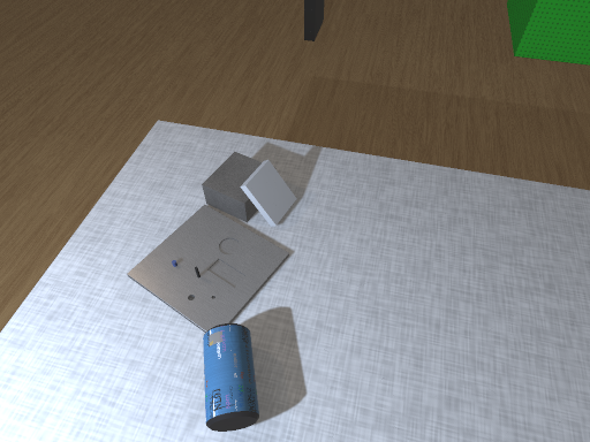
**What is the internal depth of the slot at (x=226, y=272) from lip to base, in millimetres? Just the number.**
3

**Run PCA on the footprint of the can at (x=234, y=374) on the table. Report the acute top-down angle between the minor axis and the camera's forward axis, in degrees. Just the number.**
80

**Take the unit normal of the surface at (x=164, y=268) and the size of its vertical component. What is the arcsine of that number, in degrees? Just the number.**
90

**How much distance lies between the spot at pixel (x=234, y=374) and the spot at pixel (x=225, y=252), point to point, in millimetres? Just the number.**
241

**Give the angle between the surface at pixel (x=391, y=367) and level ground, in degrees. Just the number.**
0

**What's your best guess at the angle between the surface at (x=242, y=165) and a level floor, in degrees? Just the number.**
0

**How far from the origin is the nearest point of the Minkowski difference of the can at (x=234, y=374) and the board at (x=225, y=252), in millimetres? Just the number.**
7

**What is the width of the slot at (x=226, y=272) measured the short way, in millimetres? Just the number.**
28

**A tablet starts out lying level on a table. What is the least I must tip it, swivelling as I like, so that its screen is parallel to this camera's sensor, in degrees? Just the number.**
39

